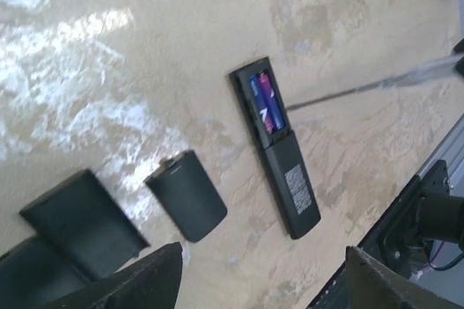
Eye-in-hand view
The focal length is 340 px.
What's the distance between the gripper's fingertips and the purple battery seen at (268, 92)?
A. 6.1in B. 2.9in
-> A
